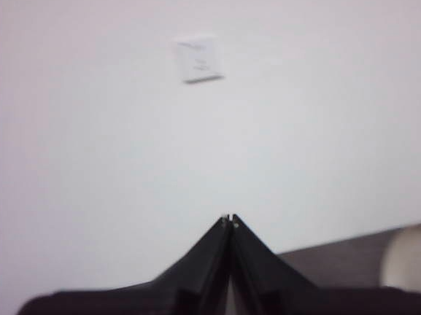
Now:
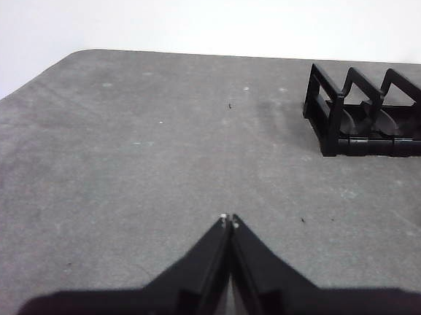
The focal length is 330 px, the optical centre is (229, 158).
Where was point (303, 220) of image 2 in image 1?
out of view
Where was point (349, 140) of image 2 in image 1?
out of view
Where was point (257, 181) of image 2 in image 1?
out of view
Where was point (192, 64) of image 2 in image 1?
hidden
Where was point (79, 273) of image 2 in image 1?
out of view
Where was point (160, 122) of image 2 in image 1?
out of view
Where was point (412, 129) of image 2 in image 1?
out of view
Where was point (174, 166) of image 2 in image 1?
out of view
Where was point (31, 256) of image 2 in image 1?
out of view
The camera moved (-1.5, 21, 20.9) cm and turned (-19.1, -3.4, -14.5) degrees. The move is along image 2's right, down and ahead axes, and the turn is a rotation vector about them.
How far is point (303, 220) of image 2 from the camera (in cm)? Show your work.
Same point in image 1: out of view, so can't triangulate
Depth by eye: about 30.6 cm
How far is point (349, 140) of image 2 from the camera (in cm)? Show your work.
Same point in image 1: out of view, so can't triangulate
Depth by eye: about 39.7 cm
